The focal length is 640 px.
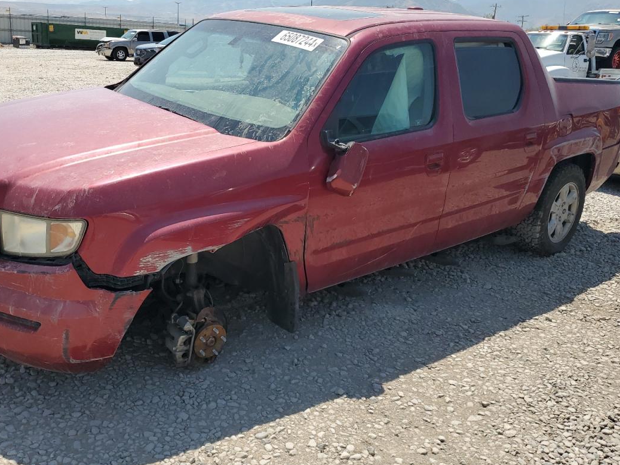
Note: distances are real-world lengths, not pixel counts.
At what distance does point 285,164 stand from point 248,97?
0.59 metres

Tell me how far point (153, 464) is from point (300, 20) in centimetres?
267

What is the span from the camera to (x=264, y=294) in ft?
13.5

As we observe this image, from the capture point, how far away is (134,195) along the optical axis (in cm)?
274

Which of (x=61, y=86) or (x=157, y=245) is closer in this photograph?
(x=157, y=245)

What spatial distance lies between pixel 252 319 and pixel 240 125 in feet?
4.07

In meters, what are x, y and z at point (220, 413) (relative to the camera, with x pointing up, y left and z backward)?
(-0.87, 0.43, -3.10)

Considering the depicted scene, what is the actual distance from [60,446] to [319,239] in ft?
5.30

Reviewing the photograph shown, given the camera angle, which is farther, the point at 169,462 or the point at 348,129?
the point at 348,129

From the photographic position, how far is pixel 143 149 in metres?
3.02

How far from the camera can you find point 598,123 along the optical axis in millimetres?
5422

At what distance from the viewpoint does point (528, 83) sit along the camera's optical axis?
472 centimetres

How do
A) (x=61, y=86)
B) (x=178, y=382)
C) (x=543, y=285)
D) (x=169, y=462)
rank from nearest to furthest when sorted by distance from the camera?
(x=169, y=462) → (x=178, y=382) → (x=543, y=285) → (x=61, y=86)

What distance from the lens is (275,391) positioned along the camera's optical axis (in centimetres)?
332

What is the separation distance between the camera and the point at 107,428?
2.92 metres

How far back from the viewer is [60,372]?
2.97 m

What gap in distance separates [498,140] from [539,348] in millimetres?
1384

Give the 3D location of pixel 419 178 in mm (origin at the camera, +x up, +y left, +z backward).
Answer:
(327, -657, -3894)

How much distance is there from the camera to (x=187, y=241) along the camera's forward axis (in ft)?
9.43

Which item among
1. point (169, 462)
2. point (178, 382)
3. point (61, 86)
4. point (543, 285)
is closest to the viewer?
point (169, 462)

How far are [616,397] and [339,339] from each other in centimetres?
154

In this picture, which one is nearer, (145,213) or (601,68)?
(145,213)

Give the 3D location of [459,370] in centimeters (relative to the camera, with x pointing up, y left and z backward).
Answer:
(-78, -85, -370)
